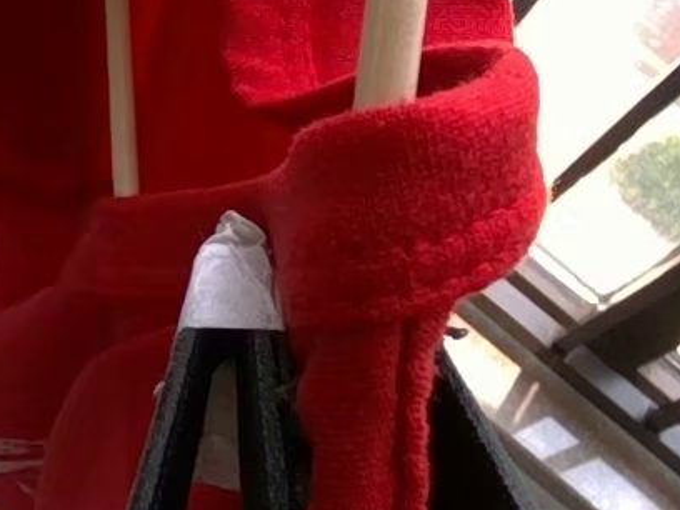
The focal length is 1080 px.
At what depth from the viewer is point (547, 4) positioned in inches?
36.43

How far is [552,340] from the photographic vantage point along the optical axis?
3.920 ft

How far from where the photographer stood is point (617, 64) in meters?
0.932

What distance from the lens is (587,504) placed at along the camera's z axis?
120.2cm

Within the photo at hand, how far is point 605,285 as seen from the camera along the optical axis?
3.878 feet
